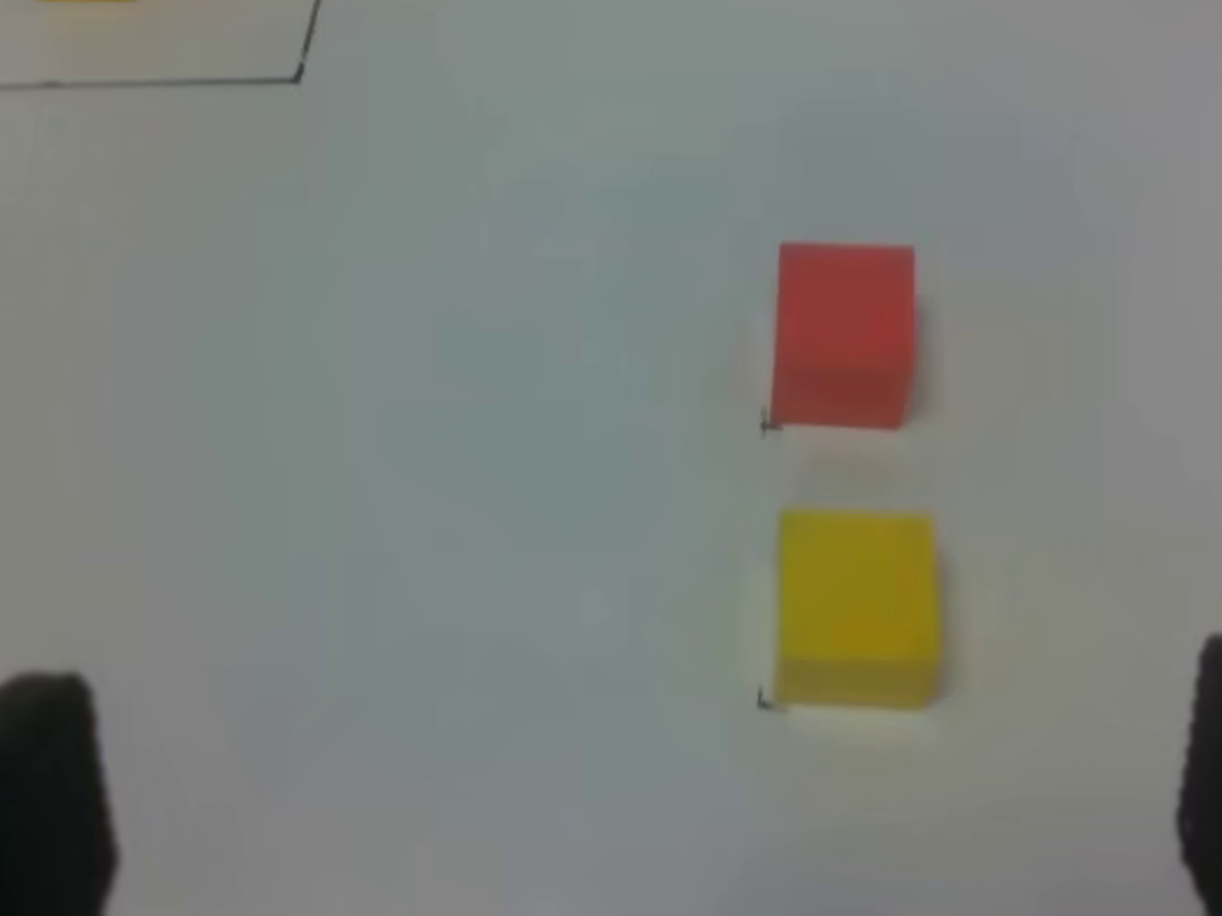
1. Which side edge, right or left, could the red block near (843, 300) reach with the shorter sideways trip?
right
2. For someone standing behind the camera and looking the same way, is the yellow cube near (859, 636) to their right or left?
right
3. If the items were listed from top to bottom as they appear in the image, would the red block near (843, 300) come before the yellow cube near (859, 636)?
yes
